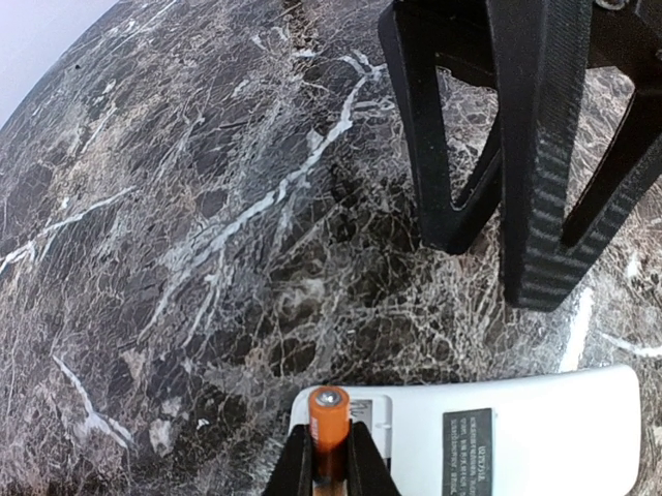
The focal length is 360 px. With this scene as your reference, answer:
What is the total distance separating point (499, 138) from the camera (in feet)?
0.348

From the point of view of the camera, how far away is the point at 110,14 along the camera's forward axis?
0.305 meters

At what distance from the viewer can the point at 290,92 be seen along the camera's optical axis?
0.187m

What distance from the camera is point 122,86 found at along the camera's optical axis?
0.743ft

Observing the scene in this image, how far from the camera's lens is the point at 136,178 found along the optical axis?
183 mm

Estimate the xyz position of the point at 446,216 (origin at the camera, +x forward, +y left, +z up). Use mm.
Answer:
(103, -38, 10)

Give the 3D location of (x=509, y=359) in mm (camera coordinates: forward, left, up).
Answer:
(119, -72, -42)

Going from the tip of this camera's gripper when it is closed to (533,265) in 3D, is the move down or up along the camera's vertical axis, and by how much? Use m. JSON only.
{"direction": "up", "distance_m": 0.051}

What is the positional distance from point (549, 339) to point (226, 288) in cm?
13.7

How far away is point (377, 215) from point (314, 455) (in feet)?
0.326

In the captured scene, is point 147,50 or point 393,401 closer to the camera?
point 393,401

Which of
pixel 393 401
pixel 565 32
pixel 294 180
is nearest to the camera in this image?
pixel 565 32

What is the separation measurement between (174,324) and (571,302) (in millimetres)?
171

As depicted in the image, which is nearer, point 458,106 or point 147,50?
point 458,106

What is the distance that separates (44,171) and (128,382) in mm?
186

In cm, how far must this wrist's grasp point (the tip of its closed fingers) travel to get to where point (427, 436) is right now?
3.2

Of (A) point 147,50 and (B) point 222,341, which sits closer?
(B) point 222,341

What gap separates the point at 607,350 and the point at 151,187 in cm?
23.6

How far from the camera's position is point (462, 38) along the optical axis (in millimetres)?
91

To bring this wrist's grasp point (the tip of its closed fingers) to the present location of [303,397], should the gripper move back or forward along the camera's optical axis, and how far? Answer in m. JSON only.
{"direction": "forward", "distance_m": 0.029}

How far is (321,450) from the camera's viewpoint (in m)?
0.081

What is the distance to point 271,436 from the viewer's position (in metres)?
0.122

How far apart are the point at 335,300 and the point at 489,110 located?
0.127 metres

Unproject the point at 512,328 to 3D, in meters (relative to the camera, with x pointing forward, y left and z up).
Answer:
(0.123, -0.074, -0.031)

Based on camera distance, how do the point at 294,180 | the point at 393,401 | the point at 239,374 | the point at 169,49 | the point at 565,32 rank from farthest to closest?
the point at 169,49 → the point at 294,180 → the point at 239,374 → the point at 393,401 → the point at 565,32

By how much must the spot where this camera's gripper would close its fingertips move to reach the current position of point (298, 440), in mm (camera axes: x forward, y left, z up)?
(-12, 8, 6)

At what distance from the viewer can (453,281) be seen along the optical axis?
0.134 metres
